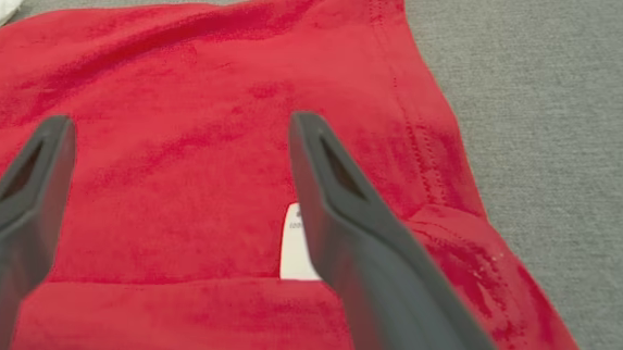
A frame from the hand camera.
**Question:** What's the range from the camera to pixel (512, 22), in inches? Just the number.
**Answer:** 12.0

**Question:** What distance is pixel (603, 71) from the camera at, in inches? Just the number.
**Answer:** 11.1

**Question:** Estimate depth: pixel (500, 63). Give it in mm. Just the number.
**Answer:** 284

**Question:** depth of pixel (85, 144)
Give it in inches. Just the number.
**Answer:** 9.5

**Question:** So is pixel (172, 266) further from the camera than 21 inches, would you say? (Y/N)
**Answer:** N

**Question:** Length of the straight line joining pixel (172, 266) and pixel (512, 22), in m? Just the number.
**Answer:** 0.215

